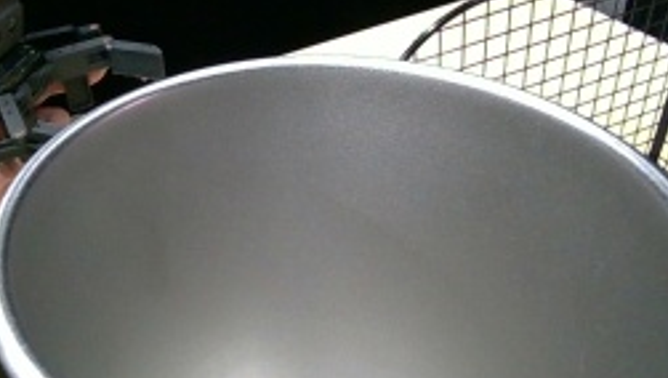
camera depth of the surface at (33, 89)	36 cm
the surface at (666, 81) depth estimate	50 cm
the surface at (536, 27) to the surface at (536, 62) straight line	6 cm
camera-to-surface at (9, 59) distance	35 cm
